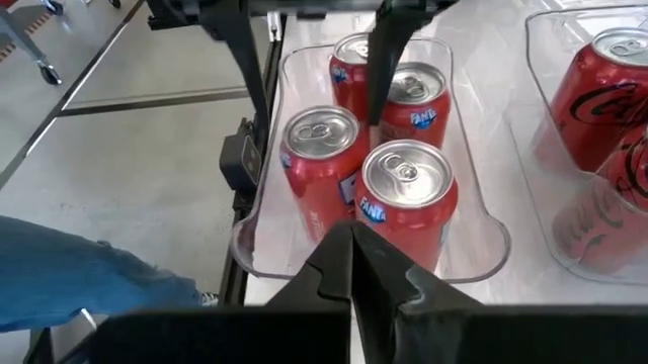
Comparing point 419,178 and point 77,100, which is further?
point 77,100

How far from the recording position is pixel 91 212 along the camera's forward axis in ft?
4.946

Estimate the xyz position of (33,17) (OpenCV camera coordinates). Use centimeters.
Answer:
(-255.1, -144.6, 286.2)

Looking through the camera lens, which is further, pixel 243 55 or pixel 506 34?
pixel 506 34

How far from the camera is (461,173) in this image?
0.354 metres

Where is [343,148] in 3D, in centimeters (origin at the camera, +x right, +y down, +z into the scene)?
(1.3, -2.4, 22.6)

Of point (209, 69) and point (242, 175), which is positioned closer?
point (242, 175)

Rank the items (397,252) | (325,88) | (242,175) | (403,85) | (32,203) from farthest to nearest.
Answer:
(32,203), (325,88), (242,175), (403,85), (397,252)

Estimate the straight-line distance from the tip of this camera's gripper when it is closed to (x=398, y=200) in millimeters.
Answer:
96

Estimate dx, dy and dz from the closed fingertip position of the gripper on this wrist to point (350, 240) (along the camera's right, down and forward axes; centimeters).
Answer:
(-0.4, -0.3, -2.2)

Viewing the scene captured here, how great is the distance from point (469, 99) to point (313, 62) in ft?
0.802

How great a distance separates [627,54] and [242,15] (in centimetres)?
28.7

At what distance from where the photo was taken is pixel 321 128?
24.0 cm

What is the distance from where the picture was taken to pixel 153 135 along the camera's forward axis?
1804mm

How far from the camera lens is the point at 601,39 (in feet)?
0.869

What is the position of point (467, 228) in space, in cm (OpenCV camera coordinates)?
(13.6, 4.4, 31.4)

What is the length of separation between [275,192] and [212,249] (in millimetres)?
1056

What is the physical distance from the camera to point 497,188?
1.104 ft

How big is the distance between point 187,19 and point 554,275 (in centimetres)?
33.8

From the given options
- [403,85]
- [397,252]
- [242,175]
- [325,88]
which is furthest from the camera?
[325,88]

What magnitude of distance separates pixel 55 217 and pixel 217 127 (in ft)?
2.817

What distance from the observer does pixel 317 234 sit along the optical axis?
10.96 inches

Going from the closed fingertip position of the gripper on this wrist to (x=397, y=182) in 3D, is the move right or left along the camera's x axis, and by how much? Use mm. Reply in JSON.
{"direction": "right", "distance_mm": 35}

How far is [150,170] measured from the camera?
1.639 metres

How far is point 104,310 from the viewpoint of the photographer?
0.269 m

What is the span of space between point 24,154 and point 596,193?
8.174 feet

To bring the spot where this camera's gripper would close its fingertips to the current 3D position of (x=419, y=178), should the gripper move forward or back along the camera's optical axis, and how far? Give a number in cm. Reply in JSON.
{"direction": "forward", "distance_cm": 9.8}
